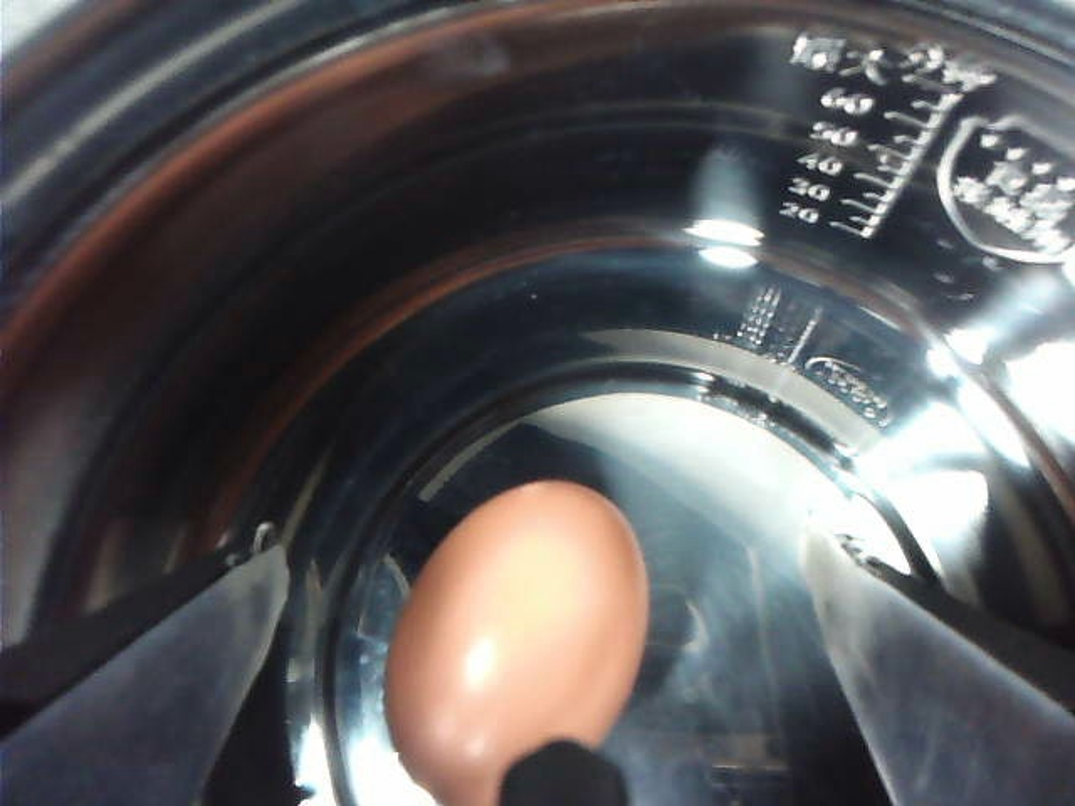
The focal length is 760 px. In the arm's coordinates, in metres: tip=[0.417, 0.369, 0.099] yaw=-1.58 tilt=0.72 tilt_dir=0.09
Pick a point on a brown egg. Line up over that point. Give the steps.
Brown egg: at (518, 638)
Going straight down, the gripper lands at: (550, 547)
Offset right in the picture ≈ -0.004 m
Offset up in the picture ≈ -0.016 m
Picture right, in the arm's axes = (cos(yaw), sin(yaw)) = (cos(-1.58), sin(-1.58)) = (-0.009, -1.000)
Picture up, in the arm's axes = (-sin(yaw), cos(yaw)) = (1.000, -0.009)
Move = offset right × picture right + offset up × picture up = -0.004 × (-0.009, -1.000) + (-0.016) × (1.000, -0.009) = (-0.016, 0.004) m
New position = tip + move = (0.417, 0.369) + (-0.016, 0.004) = (0.401, 0.373) m
Distance to move = √((-0.016)² + 0.004²) = 0.016 m
Lined up to begin with (within 0.02 m)? 0.016 < 0.02, so yes
